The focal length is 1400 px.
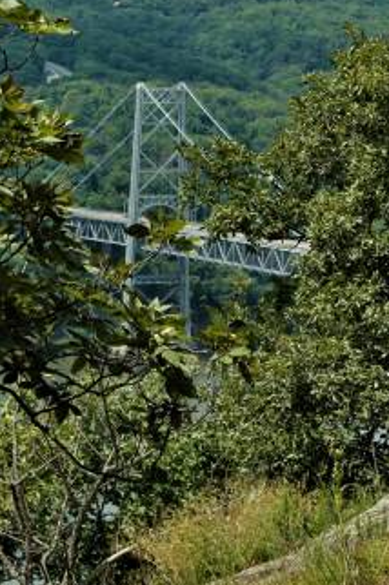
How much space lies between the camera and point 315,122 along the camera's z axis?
15369 mm

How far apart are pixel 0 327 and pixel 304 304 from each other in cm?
1082

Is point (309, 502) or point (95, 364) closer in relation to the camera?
point (95, 364)

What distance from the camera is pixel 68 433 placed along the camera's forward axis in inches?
658

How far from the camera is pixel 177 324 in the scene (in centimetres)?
393

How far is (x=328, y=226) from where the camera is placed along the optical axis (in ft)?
46.2

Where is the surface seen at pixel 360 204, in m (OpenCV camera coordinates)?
(1.69, -0.90, 14.23)

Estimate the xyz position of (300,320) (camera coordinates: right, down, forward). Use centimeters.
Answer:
(115, 30, 1528)

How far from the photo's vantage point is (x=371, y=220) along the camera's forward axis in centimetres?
1428

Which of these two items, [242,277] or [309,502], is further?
[242,277]

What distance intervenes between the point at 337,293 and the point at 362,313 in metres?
0.37

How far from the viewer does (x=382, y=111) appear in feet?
48.2

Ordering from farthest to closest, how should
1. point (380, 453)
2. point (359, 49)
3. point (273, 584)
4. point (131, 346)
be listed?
point (359, 49)
point (380, 453)
point (273, 584)
point (131, 346)

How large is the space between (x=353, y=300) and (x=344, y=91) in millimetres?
2636

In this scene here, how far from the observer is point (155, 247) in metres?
4.15

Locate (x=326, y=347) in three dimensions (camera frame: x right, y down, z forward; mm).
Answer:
(1265, 529, 13531)

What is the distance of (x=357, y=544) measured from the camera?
5.28m

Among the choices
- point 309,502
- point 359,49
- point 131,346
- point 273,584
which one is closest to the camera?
point 131,346

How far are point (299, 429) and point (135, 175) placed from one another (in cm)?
5845

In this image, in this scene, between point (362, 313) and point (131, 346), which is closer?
point (131, 346)

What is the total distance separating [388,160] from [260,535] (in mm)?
8047

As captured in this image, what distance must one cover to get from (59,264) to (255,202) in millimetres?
11959

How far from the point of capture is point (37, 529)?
16621 mm
